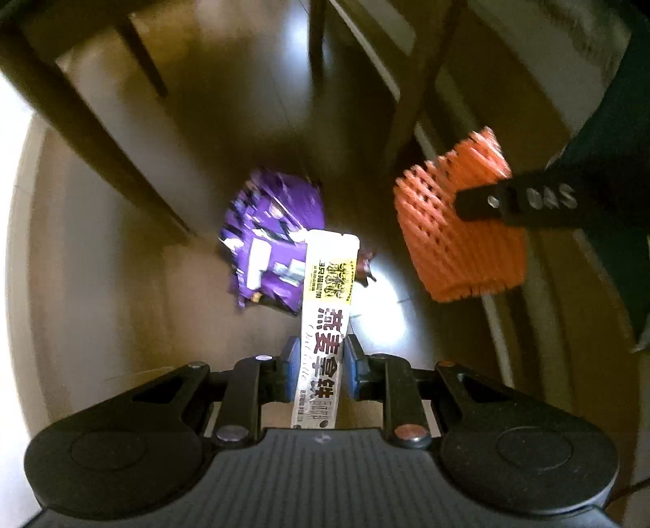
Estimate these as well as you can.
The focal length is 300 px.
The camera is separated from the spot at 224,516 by 3.6 cm.
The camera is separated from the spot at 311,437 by 6.0 cm.
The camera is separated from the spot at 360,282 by 45.7 cm.
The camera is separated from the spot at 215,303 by 45.0 cm.
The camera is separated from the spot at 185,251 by 46.1 cm.
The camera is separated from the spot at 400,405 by 7.1 cm.
